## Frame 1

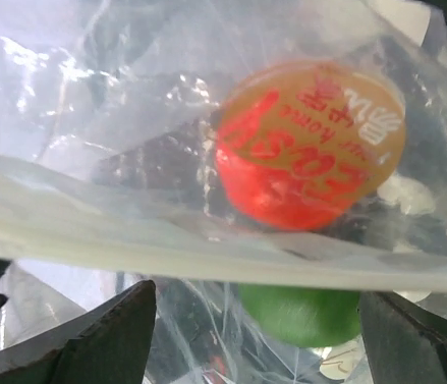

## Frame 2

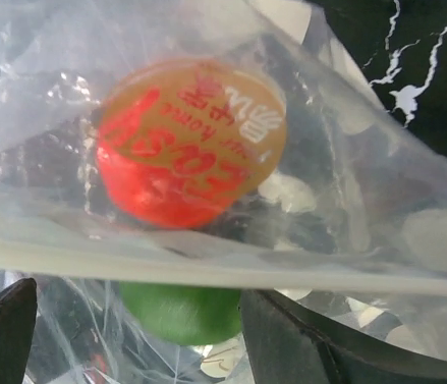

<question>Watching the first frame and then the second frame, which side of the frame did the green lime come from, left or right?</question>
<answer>right</answer>
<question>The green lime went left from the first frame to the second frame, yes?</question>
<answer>yes</answer>
